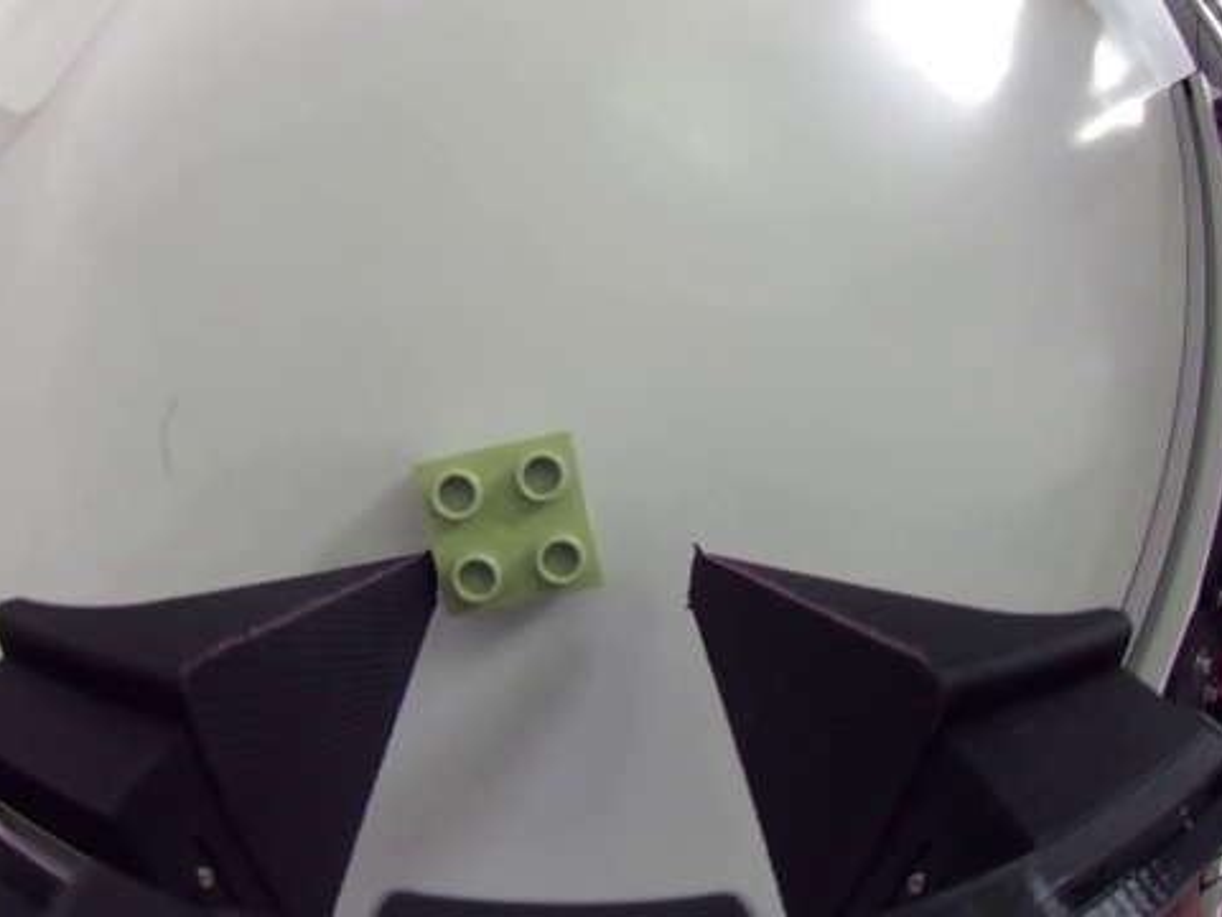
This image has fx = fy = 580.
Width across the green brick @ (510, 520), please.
About 3.2 centimeters
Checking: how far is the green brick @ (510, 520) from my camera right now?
About 11.2 centimeters
